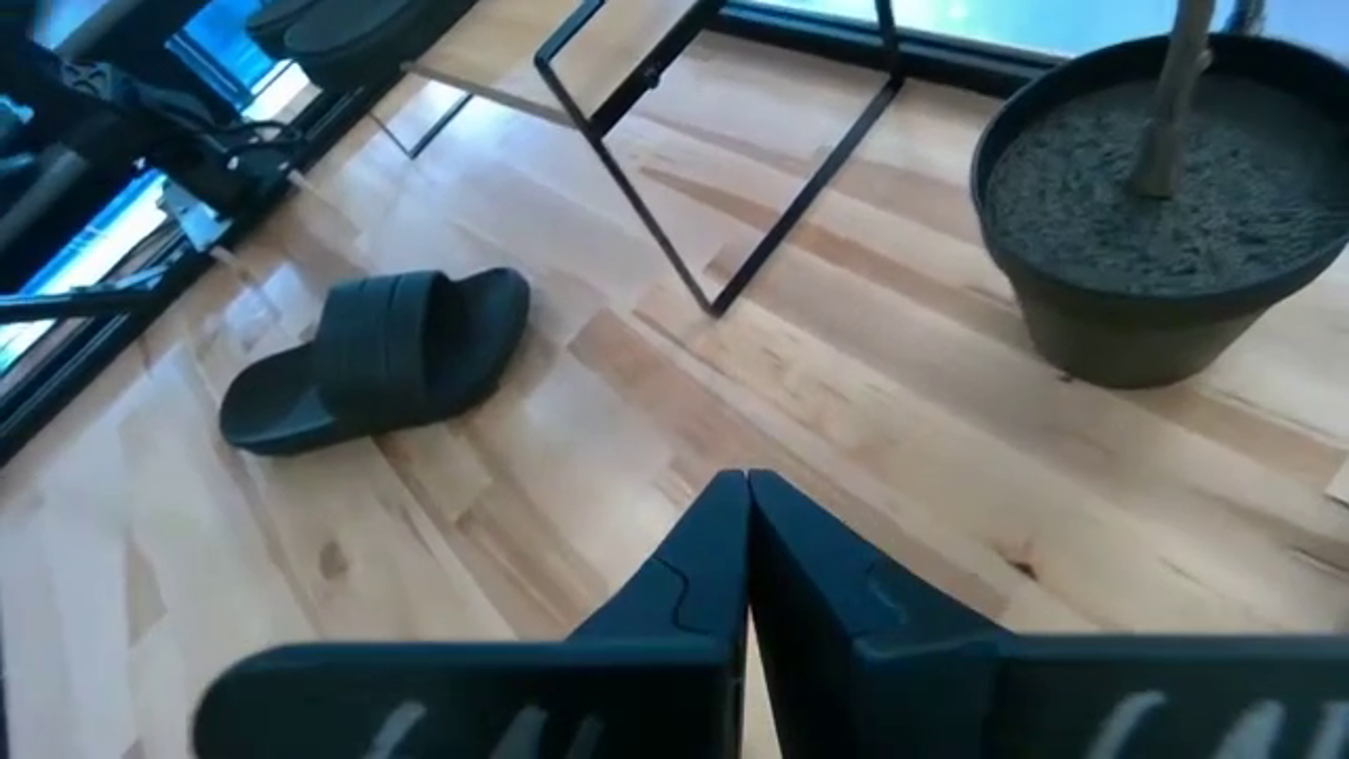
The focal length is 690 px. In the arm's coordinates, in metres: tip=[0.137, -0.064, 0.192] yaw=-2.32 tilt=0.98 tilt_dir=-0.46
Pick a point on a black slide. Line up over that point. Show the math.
Black slide: at (401, 365)
Spot straight below the gripper: (929, 688)
Offset right in the image ≈ -0.275 m
Offset up in the image ≈ 0.192 m
Image right, in the arm's axes = (cos(yaw), sin(yaw)) = (cos(-2.32), sin(-2.32)) = (-0.681, -0.732)
Image up, in the arm's axes = (-sin(yaw), cos(yaw)) = (0.732, -0.681)
Move = offset right · image right + offset up · image up = -0.275 · (-0.681, -0.732) + 0.192 · (0.732, -0.681) = (0.328, 0.071) m
New position = tip + move = (0.137, -0.064) + (0.328, 0.071) = (0.465, 0.007) m
Length of the move = √(0.328² + 0.071²) = 0.336 m
Lined up before the move (within 0.02 m)? 0.336 ≥ 0.02, so no
